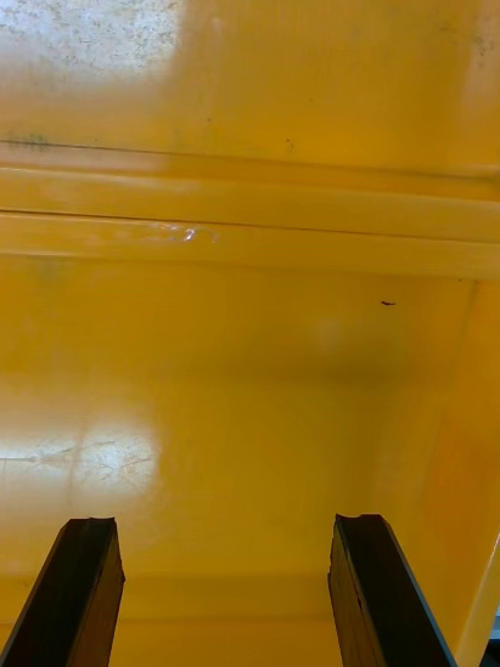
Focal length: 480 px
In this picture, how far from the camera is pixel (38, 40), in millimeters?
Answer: 192mm.
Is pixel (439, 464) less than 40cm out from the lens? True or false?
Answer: True.
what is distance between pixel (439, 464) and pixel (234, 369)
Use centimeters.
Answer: 14.1cm.
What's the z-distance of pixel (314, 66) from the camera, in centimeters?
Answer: 20.9cm.
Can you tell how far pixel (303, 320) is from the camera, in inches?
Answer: 10.2in.
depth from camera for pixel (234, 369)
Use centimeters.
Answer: 26.5cm.
